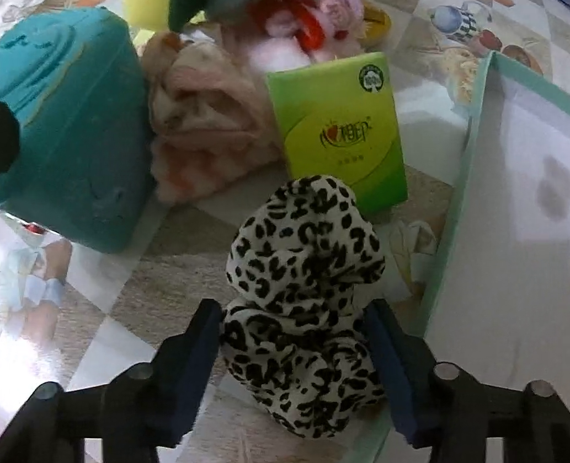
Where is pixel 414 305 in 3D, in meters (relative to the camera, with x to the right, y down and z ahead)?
(0.057, 0.033, 0.140)

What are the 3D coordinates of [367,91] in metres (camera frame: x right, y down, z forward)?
(0.031, -0.052, 0.116)

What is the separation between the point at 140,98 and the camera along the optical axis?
0.114 metres

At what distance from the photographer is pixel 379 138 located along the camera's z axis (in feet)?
0.406

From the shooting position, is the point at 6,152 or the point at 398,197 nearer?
the point at 6,152

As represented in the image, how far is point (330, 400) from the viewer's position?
4.10 inches

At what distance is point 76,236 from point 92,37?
0.245ft

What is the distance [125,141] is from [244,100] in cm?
4.8

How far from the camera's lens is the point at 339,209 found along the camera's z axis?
106 mm

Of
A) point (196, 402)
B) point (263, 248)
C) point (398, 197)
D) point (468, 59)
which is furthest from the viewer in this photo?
point (468, 59)

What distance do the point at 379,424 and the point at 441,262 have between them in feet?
0.226

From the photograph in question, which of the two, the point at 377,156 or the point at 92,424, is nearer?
the point at 92,424

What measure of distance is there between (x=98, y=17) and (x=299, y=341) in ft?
0.428

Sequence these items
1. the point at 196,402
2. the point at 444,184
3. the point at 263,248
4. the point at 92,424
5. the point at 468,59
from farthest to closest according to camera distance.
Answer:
the point at 468,59 > the point at 444,184 > the point at 263,248 > the point at 196,402 > the point at 92,424

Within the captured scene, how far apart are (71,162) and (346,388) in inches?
4.57

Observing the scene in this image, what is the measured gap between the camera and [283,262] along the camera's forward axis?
10.5cm

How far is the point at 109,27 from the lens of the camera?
8.5cm

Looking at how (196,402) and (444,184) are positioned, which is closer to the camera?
(196,402)

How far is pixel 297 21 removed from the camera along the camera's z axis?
5.22 inches

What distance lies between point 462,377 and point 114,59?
138mm

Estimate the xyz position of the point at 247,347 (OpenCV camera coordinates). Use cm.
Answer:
(-1.2, 3.8, 10.6)

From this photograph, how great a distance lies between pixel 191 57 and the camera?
11.5 centimetres

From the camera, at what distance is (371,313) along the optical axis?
108mm
